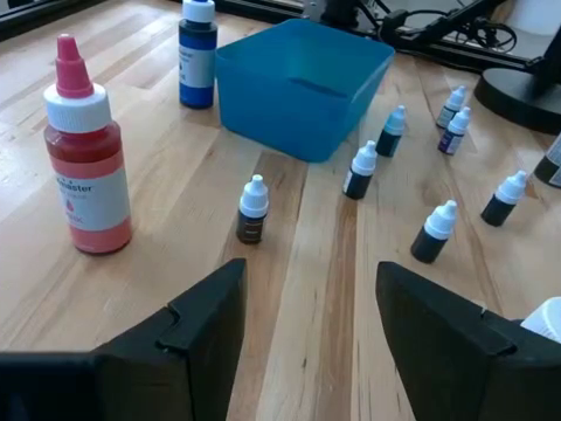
the red cap at pixel 75,83 side-to-side offset - 102 millimetres to the left
L/R of the blue bottle at pixel 196,30 w.r.t. gripper - left
the red-capped small plastic bottle at pixel 83,130 gripper-relative location - 103 millimetres to the left, then 32 millimetres up, then 79 millimetres forward
up/down move to align with the red cap at pixel 75,83 (tool frame) - 53 millimetres up
the blue bottle at pixel 196,30 distance from viewpoint - 328 millimetres
